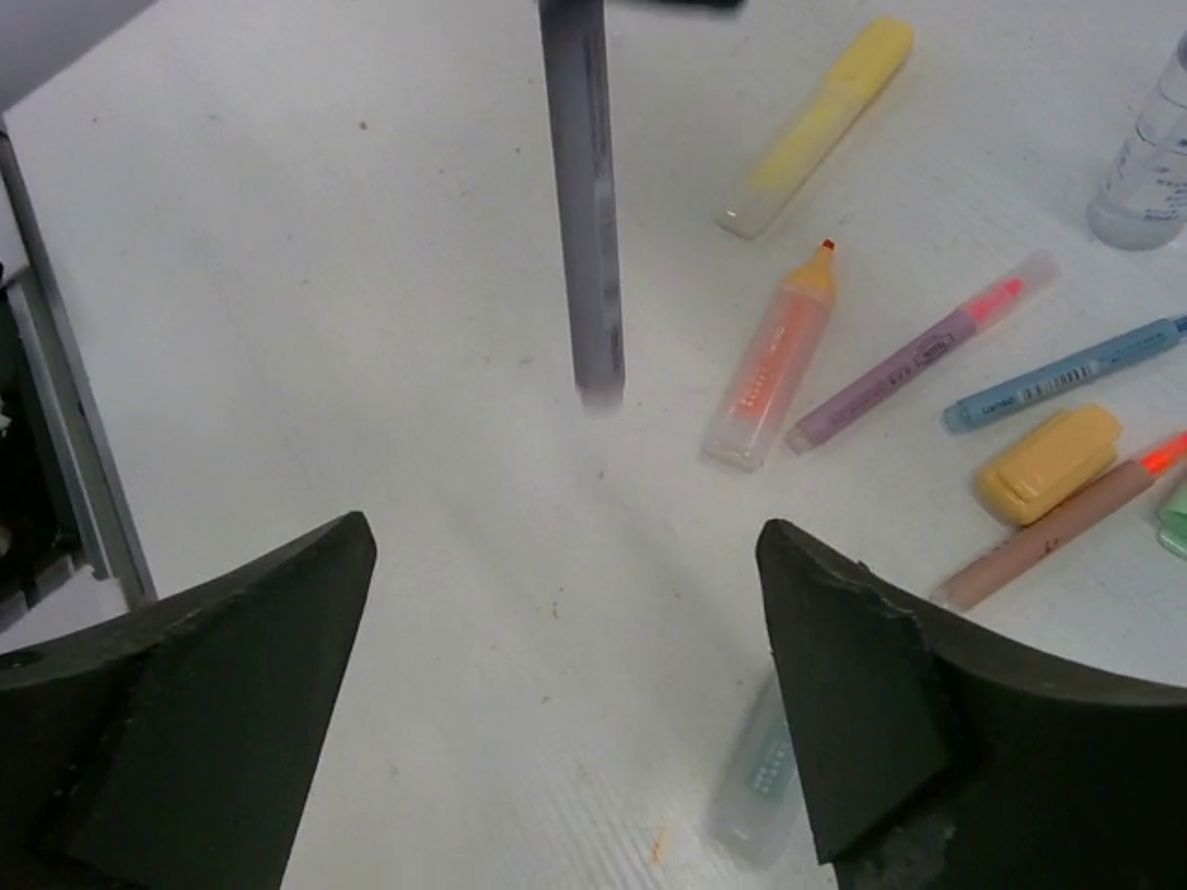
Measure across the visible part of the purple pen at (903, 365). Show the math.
True size ≈ 12.0 cm
Endpoints: (791, 444), (1053, 260)
Size in the image = √((1053 − 791)² + (444 − 260)²) = 320 px
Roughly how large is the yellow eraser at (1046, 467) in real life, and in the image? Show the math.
True size ≈ 4.9 cm
Endpoints: (990, 509), (1114, 417)
Size in the image = √((1114 − 990)² + (509 − 417)²) = 154 px
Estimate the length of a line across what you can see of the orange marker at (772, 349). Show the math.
True size ≈ 2.2 cm
Endpoints: (754, 340), (805, 366)
Size in the image = √((805 − 754)² + (366 − 340)²) = 57 px
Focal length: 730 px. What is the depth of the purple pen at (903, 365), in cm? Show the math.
Depth = focal length × true size / size in the image = 730 × 12.0 / 320 = 27.4 cm
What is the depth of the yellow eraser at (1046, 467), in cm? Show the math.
Depth = focal length × true size / size in the image = 730 × 4.9 / 154 = 23.2 cm
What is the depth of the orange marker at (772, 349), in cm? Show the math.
Depth = focal length × true size / size in the image = 730 × 2.2 / 57 = 28.2 cm
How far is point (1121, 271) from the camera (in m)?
0.271
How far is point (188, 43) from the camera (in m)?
0.497
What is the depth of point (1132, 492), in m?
0.237
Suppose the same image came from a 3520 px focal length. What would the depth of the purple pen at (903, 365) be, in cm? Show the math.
Depth = focal length × true size / size in the image = 3520 × 12.0 / 320 = 132.0 cm
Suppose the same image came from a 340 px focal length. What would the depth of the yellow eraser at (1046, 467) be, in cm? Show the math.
Depth = focal length × true size / size in the image = 340 × 4.9 / 154 = 10.8 cm
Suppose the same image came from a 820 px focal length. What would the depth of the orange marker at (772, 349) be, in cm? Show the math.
Depth = focal length × true size / size in the image = 820 × 2.2 / 57 = 31.6 cm
